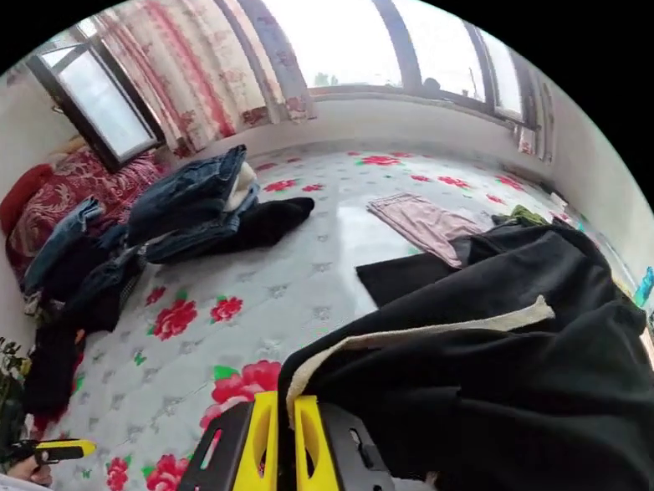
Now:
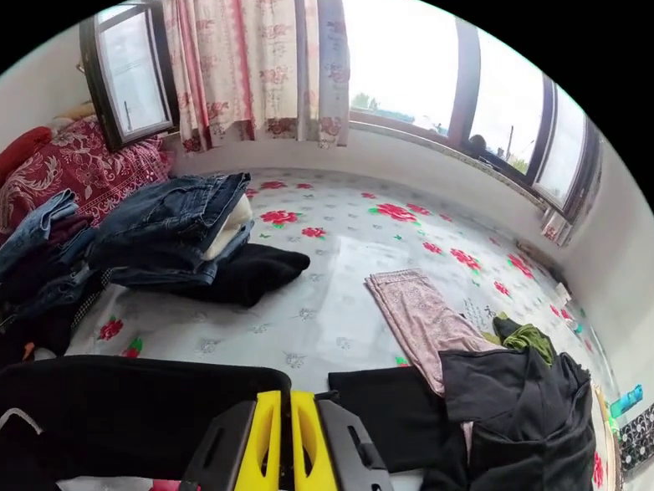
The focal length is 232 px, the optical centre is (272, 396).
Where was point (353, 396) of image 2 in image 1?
[380, 278]
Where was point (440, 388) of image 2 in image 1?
[456, 263]
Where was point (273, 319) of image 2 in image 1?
[297, 247]
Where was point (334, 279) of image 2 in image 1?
[340, 212]
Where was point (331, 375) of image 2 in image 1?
[358, 268]
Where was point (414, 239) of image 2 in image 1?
[402, 175]
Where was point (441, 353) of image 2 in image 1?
[450, 241]
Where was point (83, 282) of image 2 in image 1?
[124, 263]
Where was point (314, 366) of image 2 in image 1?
[340, 267]
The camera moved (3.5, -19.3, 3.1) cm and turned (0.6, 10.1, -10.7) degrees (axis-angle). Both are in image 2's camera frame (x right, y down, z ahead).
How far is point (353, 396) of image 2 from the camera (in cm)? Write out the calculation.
Match in image 1: (380, 278)
Lens distortion: too large to triangulate
Estimated depth: about 40.7 cm
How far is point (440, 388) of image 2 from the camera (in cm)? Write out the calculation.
Match in image 1: (456, 263)
Lens distortion: too large to triangulate
Estimated depth: about 39.6 cm
